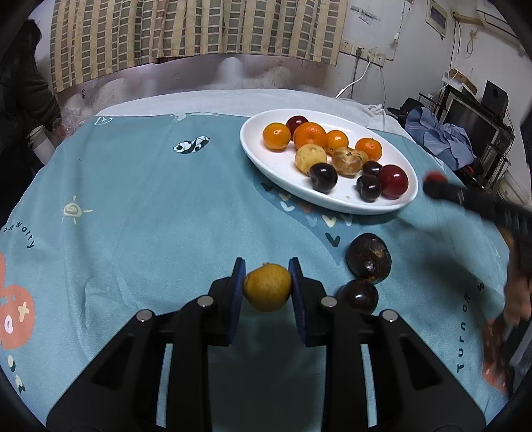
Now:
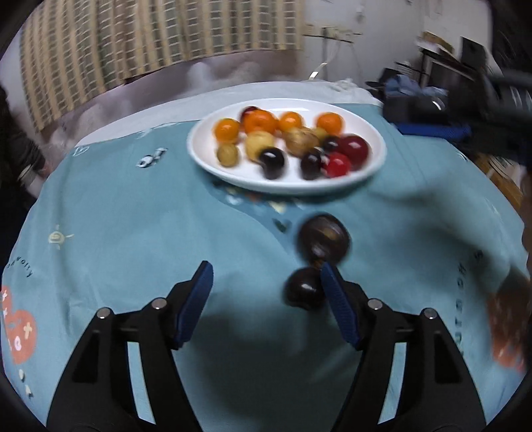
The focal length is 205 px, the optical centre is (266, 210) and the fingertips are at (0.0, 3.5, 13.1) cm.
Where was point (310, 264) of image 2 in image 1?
[360, 279]
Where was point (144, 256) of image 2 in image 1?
[188, 250]
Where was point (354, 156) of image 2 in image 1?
[394, 185]
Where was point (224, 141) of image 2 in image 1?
[274, 145]
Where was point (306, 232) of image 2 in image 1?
[358, 249]
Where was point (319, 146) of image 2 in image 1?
[362, 169]
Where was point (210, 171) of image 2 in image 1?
[266, 173]
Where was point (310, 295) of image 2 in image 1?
[363, 306]
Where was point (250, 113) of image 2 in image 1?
[300, 123]
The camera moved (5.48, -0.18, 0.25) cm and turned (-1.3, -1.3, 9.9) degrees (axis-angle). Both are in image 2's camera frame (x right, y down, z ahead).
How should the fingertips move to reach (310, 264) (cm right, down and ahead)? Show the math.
In image 1: (360, 279)
Lens distortion: too large to triangulate
Estimated depth ~ 14.0 cm
Right of the camera ~ 3.2 cm
Down from the camera ~ 3.8 cm
From the fingertips = (right, down, depth) - fingertips = (3.2, 3.8, 14.0) - (0.0, 3.5, 13.1) = (3.2, 0.3, 0.9) cm
If I closed now, would that point be between the fingertips? maybe
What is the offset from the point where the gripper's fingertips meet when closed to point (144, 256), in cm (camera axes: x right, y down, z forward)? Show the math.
In image 1: (188, 250)
Lens distortion: too large to triangulate
Estimated depth ~ 15.6 cm
Right of the camera ~ -10.9 cm
Down from the camera ~ 4.1 cm
From the fingertips = (right, down, depth) - fingertips = (-10.9, 4.1, 15.6) - (0.0, 3.5, 13.1) = (-10.9, 0.6, 2.5) cm
If I closed now, would that point be between the fingertips? no
